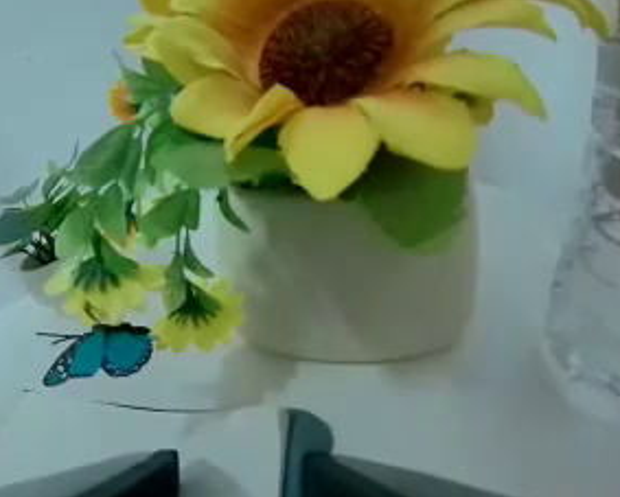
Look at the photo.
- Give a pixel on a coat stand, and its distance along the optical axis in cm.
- Not in this picture
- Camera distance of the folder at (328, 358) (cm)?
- Not in view
